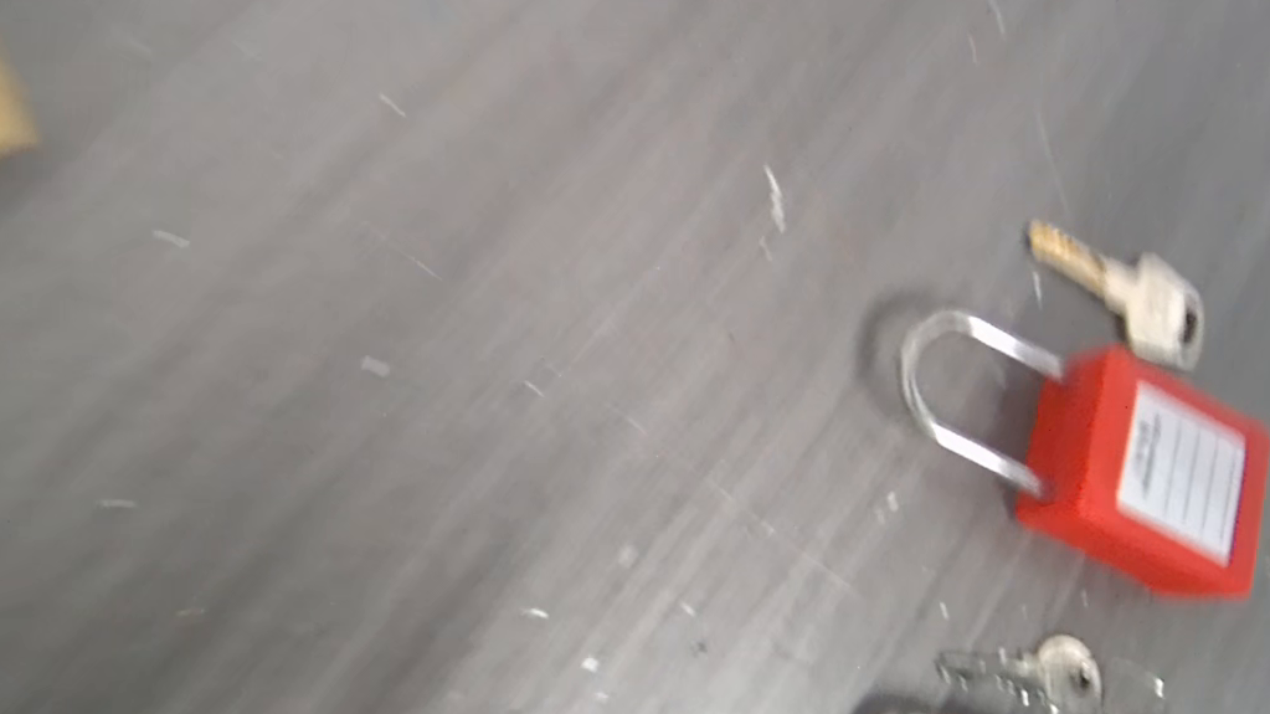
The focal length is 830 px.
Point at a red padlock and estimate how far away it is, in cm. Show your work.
Position in the image: (1142, 477)
Edges: (1043, 531), (1134, 356)
Apparent span = √((1134 - 1043)² + (531 - 356)²) = 197 px
Actual span ≈ 4.2 cm
Distance from the camera = focal length · actual span / apparent span = 830 · 4.2 / 197 = 17.7 cm
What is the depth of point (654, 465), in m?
0.180
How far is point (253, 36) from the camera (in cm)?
18.0
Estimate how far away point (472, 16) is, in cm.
19.2
